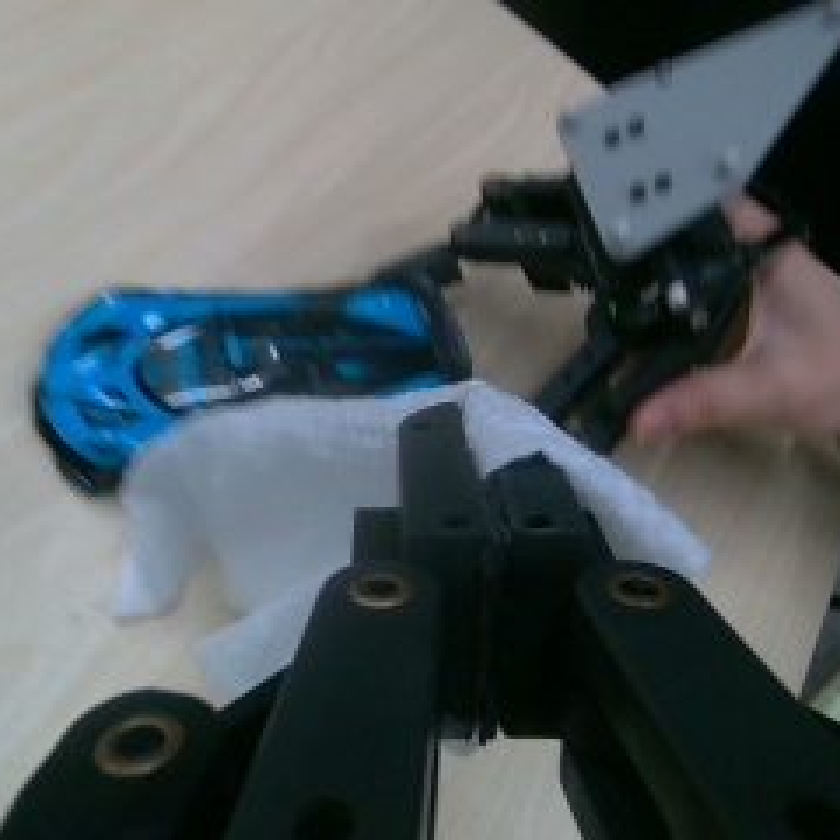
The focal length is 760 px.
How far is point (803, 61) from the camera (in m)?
0.204
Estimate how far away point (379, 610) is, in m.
0.069
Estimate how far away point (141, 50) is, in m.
0.346
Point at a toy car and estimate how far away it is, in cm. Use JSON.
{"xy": [159, 355], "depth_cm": 25.6}
